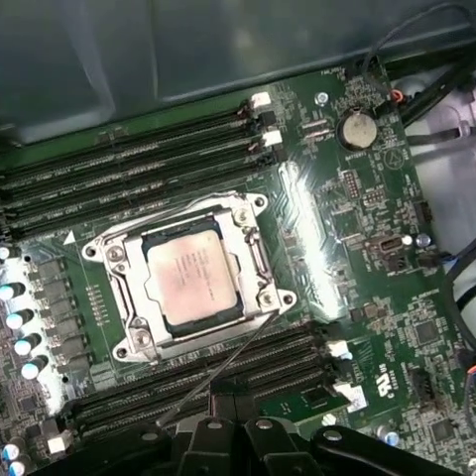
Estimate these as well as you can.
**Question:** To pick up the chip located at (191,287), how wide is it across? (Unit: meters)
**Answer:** 0.043 meters

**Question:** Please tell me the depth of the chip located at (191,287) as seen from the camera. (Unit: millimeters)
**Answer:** 205 millimeters

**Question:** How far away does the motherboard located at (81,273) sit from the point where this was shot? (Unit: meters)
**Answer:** 0.206 meters

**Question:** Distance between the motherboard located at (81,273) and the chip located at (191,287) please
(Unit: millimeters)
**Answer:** 58 millimeters

